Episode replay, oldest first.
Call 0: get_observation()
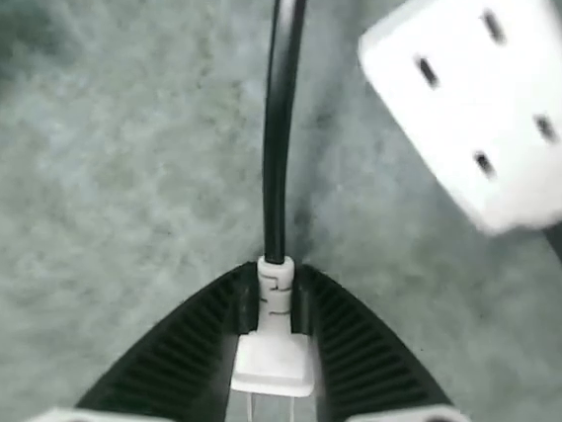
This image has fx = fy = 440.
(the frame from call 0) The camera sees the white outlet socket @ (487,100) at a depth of 8.1 centimeters.
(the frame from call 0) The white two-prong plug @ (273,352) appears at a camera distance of 12.5 centimeters.
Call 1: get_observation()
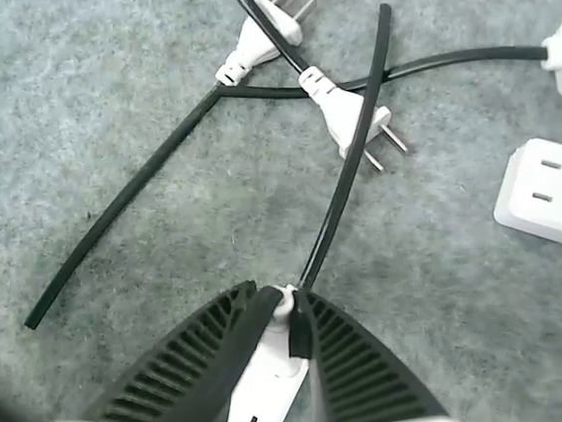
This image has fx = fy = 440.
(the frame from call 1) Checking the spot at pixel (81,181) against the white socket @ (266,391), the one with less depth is the white socket @ (266,391).
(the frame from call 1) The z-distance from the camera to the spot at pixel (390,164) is 17.2 centimeters.
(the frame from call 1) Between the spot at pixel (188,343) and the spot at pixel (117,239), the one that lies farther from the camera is the spot at pixel (117,239).
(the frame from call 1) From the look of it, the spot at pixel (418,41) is 17.6 centimeters from the camera.
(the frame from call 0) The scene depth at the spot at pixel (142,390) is 8.4 centimeters.
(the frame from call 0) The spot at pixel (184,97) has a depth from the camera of 10.6 centimeters.
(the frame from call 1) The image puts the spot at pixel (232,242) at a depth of 18.0 centimeters.
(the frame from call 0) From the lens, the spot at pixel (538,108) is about 8.1 centimeters away.
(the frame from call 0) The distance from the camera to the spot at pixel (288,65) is 8.2 centimeters.
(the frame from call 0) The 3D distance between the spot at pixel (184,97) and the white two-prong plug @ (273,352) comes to 7.2 centimeters.
